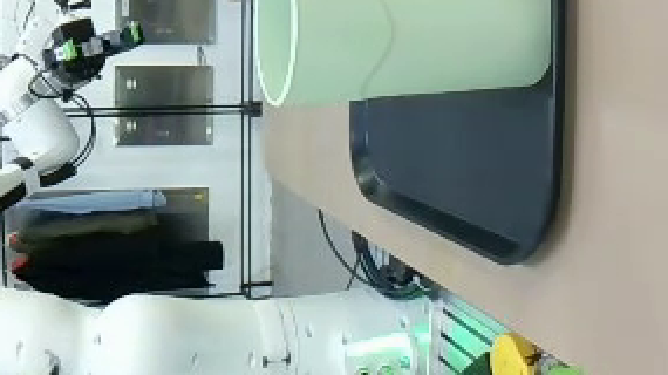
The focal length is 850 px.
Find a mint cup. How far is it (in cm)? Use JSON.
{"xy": [355, 26], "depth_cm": 42.3}
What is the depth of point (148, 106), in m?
4.218
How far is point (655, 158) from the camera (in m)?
0.386
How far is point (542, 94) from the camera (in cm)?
47.8
